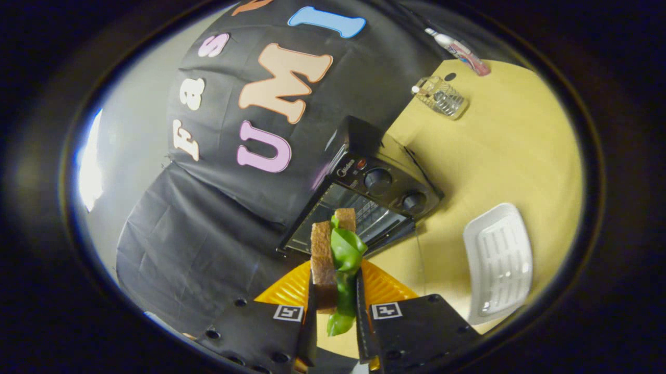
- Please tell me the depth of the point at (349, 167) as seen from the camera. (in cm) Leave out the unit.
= 19.1
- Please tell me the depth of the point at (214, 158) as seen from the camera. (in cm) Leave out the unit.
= 82.3
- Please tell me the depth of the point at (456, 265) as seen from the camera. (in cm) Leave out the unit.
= 17.1
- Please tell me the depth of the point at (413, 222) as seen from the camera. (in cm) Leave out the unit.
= 26.7
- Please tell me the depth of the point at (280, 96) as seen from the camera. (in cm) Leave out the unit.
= 55.3
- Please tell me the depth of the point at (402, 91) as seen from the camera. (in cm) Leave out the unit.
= 50.2
